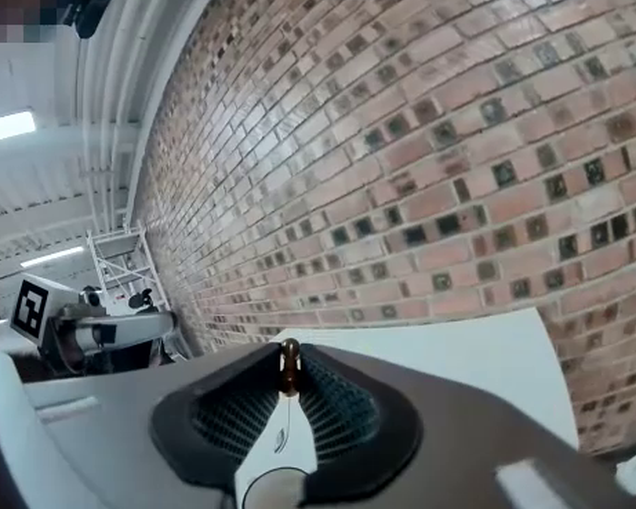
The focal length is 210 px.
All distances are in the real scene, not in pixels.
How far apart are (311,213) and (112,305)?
94.55 inches

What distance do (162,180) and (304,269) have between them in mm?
1365

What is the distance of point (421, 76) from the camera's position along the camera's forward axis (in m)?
0.340

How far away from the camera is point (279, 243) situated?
2.357 ft

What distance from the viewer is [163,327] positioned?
171 millimetres

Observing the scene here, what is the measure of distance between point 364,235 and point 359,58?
44.6 centimetres

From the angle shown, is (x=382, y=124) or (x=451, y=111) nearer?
(x=451, y=111)

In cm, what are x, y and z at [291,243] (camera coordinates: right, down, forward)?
(-8.7, -3.7, 68.6)

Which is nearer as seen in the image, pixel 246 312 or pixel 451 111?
pixel 451 111

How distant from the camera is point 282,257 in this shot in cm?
73.0

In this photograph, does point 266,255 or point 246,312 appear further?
point 246,312

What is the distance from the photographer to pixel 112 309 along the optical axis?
1537 millimetres

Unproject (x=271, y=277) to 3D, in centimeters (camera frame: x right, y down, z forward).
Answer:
(-18.3, 9.3, 80.0)

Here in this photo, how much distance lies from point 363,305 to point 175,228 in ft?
4.478

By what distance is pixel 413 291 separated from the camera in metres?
0.506

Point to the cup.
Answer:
[273, 498]

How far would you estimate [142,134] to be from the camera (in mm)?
1315

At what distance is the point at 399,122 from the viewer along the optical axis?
403mm
